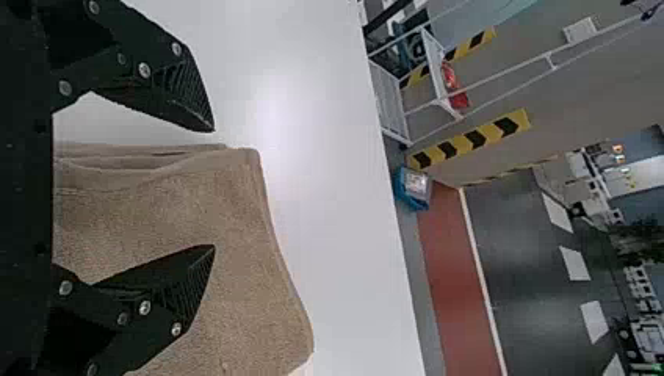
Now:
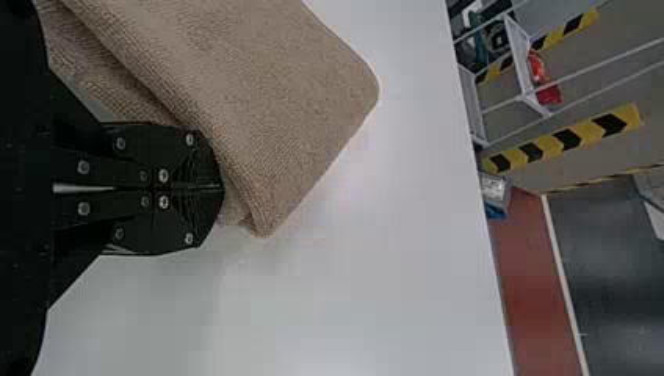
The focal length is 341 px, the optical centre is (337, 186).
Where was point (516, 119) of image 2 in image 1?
[433, 121]
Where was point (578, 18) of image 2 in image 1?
[480, 34]
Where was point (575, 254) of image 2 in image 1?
[487, 239]
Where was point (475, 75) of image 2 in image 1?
[399, 80]
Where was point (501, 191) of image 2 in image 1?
[424, 185]
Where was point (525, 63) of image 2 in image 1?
[439, 71]
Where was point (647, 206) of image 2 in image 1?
[544, 196]
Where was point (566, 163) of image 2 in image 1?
[475, 160]
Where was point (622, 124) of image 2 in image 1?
[515, 126]
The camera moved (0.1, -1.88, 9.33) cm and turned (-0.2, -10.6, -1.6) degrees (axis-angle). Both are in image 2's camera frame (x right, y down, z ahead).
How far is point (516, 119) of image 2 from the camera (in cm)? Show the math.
In image 1: (433, 121)
Lens distortion: small
With the camera's turn undone = (433, 121) rotated by (0.2, 10.6, 1.6) degrees = (508, 119)
Shift in x = 508 - 516 = -8 px, too small to triangulate
Depth ~ 201.2 cm
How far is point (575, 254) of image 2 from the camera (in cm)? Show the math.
In image 1: (487, 239)
Lens distortion: small
With the camera's turn undone = (487, 239) rotated by (0.2, 10.6, 1.6) degrees = (568, 249)
Shift in x = 568 - 575 = -7 px, too small to triangulate
Depth ~ 275.9 cm
